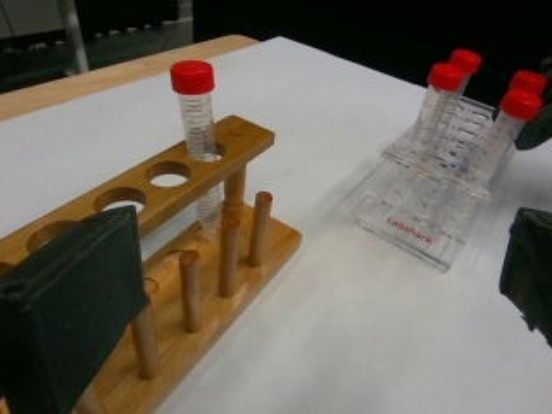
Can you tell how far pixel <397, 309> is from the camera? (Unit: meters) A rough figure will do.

It's 0.25 meters away.

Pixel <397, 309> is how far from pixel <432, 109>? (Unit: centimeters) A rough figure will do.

14 centimeters

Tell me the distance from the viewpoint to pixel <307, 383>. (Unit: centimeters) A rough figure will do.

Maybe 21 centimeters.

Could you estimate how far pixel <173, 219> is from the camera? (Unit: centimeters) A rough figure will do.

Its depth is about 29 centimeters.

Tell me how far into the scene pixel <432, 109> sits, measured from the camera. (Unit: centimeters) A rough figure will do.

Looks like 26 centimeters.

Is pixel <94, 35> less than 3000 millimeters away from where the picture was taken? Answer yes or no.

yes

